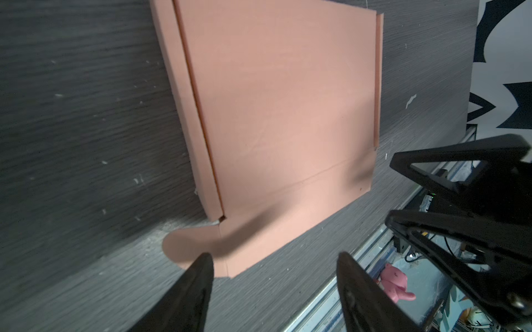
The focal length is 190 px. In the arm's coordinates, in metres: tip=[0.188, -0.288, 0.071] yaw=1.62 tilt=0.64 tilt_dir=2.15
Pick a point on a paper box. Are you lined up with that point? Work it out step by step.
Paper box: pixel (274, 66)
Going straight down, the gripper lands at: (251, 244)
Gap right in the picture ~ 0.013 m
Gap up in the picture ~ 0.094 m
Picture right, in the arm's axes = (cos(yaw), sin(yaw)) = (cos(1.62), sin(1.62)) = (-0.049, 0.999)
Picture up, in the arm's axes = (-sin(yaw), cos(yaw)) = (-0.999, -0.049)
Move = gap right * picture right + gap up * picture up = 0.013 * (-0.049, 0.999) + 0.094 * (-0.999, -0.049) = (-0.095, 0.008) m
Goal = tip + move = (0.188, -0.288) + (-0.095, 0.008) = (0.093, -0.280) m
Distance to move = sqrt((-0.095)**2 + 0.008**2) = 0.095 m
Lined up (within 0.02 m)? 0.095 >= 0.02, so no
